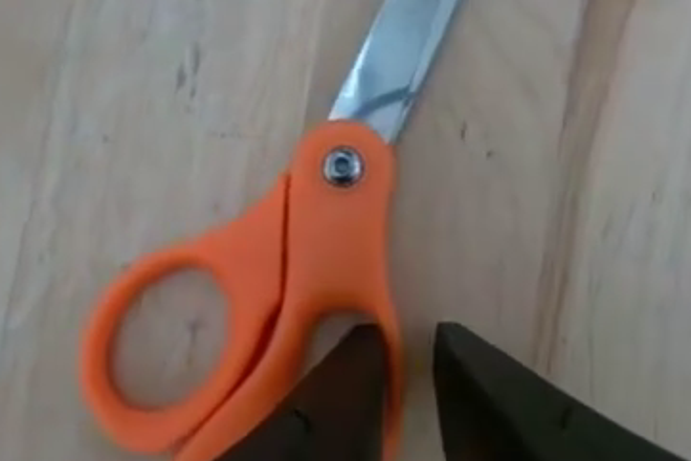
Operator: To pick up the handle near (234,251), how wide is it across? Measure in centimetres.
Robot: 2.5 cm
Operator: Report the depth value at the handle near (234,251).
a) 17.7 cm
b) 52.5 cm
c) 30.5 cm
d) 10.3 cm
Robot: d
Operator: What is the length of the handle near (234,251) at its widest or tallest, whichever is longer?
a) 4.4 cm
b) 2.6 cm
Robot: a
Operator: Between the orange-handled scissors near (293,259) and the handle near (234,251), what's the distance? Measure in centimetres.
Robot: 1.0 cm
